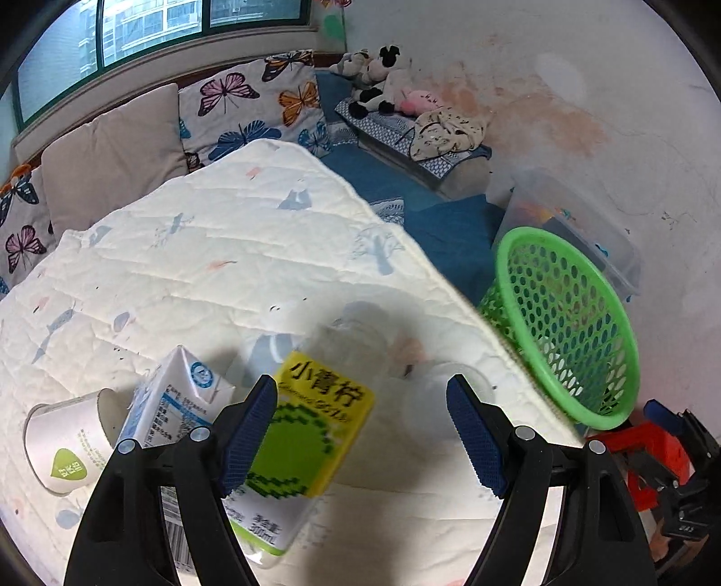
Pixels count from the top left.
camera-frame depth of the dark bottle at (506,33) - Not in the image
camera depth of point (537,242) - 0.315 metres
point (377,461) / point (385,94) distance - 1.181 metres
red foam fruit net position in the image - Not in view
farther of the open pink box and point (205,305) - Can't see any open pink box
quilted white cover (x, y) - (189,252)
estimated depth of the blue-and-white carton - 0.098 metres
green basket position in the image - (581,405)
